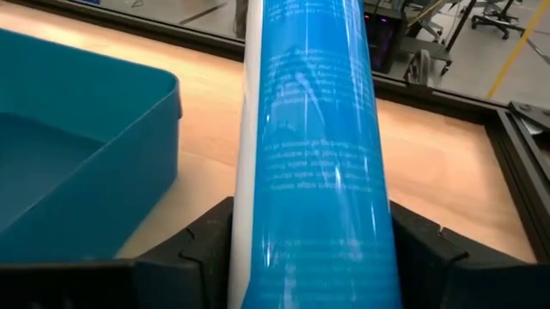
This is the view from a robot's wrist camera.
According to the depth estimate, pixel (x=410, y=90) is 33 cm from the camera.
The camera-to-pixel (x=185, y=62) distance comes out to 35 cm.
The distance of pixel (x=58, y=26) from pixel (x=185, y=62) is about 19 cm.
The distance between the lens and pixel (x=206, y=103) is 29 cm.
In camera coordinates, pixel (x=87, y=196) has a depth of 13 cm.
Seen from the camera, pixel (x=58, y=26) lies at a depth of 38 cm.
